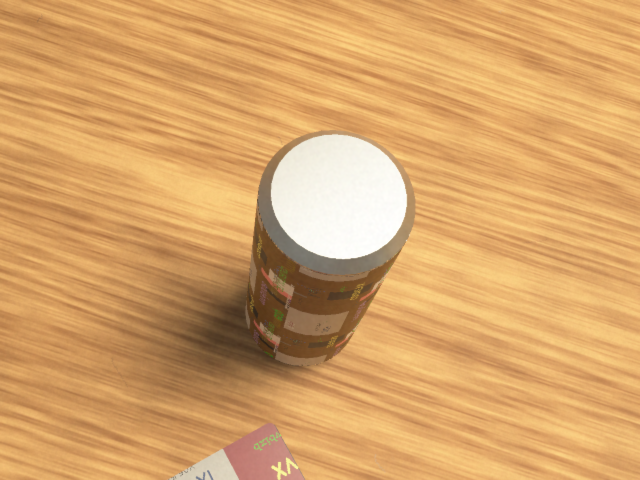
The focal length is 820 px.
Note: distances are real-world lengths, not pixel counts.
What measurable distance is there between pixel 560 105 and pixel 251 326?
0.218m

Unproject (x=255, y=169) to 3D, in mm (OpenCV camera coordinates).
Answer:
(-33, -36, 417)

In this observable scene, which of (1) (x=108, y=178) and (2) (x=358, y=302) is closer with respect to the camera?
(2) (x=358, y=302)

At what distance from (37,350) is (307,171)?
0.175m

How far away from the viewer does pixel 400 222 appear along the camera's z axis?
266mm

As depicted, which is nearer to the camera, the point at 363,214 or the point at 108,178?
the point at 363,214

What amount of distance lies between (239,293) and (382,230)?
143mm

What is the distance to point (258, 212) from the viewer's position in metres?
0.269

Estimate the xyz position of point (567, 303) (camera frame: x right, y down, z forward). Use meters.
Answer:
(0.124, 0.032, 0.409)

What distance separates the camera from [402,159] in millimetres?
429

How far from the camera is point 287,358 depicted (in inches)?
14.45

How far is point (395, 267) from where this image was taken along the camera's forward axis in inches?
15.97

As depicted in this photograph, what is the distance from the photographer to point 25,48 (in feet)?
1.404

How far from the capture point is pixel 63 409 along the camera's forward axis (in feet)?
1.186

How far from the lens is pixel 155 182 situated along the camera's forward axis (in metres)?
0.408

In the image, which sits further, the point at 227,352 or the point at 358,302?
the point at 227,352

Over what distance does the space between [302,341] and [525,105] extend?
20.3 centimetres
